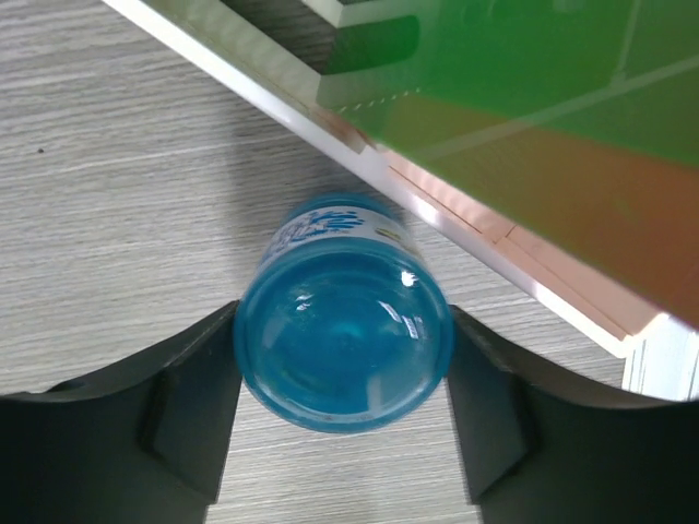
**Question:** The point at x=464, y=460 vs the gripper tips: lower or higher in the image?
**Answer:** lower

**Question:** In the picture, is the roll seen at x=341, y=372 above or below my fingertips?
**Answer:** below

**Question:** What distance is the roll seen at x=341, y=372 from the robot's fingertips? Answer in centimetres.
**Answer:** 3.2

